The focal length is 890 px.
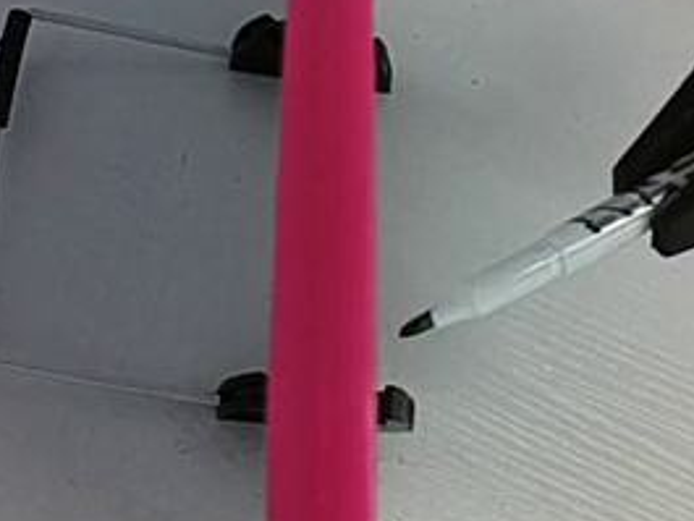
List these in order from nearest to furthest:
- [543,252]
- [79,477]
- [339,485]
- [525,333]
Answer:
[339,485] → [543,252] → [79,477] → [525,333]

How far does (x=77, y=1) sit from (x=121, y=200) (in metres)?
0.104

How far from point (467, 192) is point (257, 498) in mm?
167

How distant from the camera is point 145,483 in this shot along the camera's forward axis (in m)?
0.319

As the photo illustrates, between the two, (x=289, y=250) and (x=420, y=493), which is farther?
(x=420, y=493)

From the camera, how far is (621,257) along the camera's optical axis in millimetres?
410

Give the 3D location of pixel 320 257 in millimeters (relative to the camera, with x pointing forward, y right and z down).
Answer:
(55, -2, 0)

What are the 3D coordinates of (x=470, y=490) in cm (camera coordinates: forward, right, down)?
(35.0, 4.9, 9.3)

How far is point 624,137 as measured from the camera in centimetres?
43.8

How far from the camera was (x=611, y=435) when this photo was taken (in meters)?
0.374

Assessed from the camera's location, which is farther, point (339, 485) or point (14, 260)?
point (14, 260)

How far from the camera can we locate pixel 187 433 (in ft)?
1.082

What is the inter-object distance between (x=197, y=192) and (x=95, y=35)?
9.0cm

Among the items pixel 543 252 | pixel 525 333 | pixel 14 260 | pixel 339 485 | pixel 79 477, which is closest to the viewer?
pixel 339 485

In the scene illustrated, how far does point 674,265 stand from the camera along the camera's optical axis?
41.6cm

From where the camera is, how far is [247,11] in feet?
1.338

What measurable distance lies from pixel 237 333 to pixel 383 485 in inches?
3.25

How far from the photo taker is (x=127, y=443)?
0.322 metres

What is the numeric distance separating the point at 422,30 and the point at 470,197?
9.3 centimetres

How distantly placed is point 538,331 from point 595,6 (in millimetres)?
200

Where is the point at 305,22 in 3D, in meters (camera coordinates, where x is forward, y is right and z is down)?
(0.062, -0.003, -0.017)

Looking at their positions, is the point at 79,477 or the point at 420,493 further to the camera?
the point at 420,493

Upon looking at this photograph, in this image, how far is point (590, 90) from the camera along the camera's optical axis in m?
0.444
